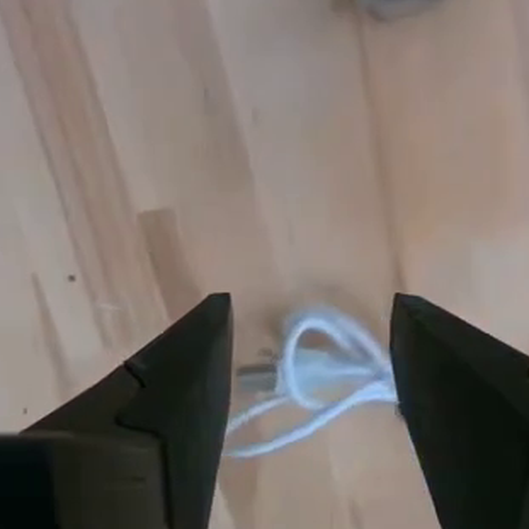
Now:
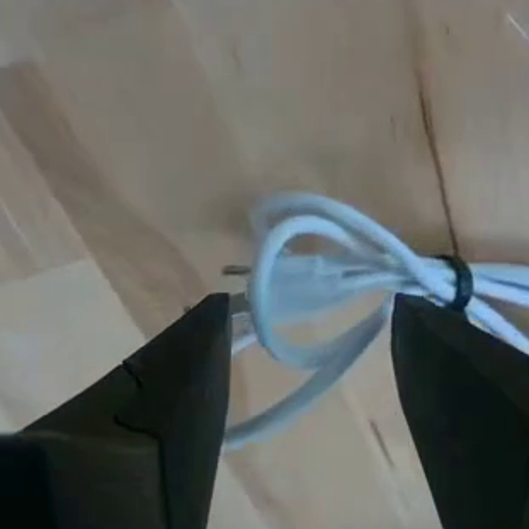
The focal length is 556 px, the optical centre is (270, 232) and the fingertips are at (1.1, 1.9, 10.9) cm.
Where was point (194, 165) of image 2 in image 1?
[254, 284]
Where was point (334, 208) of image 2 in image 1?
[337, 316]
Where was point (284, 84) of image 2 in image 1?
[315, 242]
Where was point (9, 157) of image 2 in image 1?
[139, 265]
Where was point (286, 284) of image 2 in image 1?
[302, 363]
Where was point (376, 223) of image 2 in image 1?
[364, 338]
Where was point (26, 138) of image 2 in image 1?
[153, 255]
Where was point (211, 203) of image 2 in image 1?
[261, 310]
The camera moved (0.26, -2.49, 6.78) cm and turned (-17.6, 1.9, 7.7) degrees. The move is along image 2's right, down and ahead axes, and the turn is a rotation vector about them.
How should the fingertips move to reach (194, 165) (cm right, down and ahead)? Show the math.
Same point in image 1: (254, 284)
Lens distortion: small
With the camera's turn undone = (254, 284) rotated by (17.6, -1.9, -7.7) degrees = (231, 115)
Disparity in y = 115 - 165 = -50 px
Pixels from centre = 115 - 232 = -117 px
Depth = (focal length * move down - pixels from centre * move ahead) / disparity = (556 * (-2.49) - (-117) * 6.78) / (-50) = (-1384.44 - (-793.26)) / (-50) = -591.18 / (-50) = 11.8 cm
Right of the camera = (x - centre x) * depth / focal length = (194 - 270) * 11.8 / 556 = -1.6 cm
Down from the camera = (y - centre y) * depth / focal length = (165 - 232) * 11.8 / 556 = -1.4 cm
From the fingertips = (right, down, depth) - fingertips = (-1.6, -1.4, 11.8) - (1.1, 1.9, 10.9) = (-2.7, -3.3, 0.9) cm
Would closing now pinch that exact spot? no
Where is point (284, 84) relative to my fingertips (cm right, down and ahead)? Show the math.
Same point in image 1: (315, 242)
Lens distortion: small
With the camera's turn undone = (315, 242) rotated by (17.6, -1.9, -7.7) degrees = (287, 62)
Disparity in y = 62 - 84 = -22 px
Pixels from centre = 62 - 232 = -170 px
Depth = (focal length * move down - pixels from centre * move ahead) / disparity = (556 * (-2.49) - (-170) * 6.78) / (-22) = (-1384.44 - (-1152.6)) / (-22) = -231.84 / (-22) = 10.5 cm
Right of the camera = (x - centre x) * depth / focal length = (284 - 270) * 10.5 / 556 = 0.3 cm
Down from the camera = (y - centre y) * depth / focal length = (84 - 232) * 10.5 / 556 = -2.8 cm
From the fingertips = (right, down, depth) - fingertips = (0.3, -2.8, 10.5) - (1.1, 1.9, 10.9) = (-0.8, -4.7, -0.4) cm
Would closing now pinch that exact spot? no
